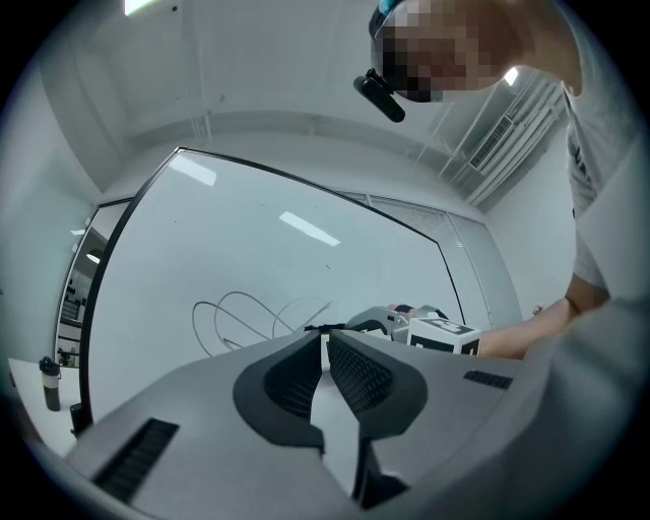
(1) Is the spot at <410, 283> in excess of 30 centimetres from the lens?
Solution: yes
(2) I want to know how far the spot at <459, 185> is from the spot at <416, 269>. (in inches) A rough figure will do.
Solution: about 120 inches
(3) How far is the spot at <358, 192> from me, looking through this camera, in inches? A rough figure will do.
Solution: about 52 inches
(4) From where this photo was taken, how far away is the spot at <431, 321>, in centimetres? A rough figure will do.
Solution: about 13 centimetres
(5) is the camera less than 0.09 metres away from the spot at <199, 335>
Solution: no
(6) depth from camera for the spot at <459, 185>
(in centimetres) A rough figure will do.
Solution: about 214 centimetres
